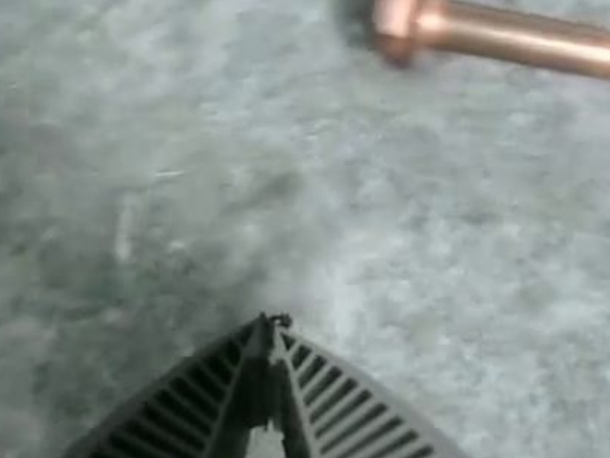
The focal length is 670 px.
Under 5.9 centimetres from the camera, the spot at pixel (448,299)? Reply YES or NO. NO
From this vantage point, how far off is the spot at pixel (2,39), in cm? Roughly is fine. 14 centimetres
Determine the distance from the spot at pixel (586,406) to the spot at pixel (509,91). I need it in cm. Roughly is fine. 6 centimetres
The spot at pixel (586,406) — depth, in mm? 133 millimetres
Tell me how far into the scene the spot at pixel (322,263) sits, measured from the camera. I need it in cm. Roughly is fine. 14 centimetres
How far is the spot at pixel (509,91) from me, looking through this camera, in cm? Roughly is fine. 14 centimetres
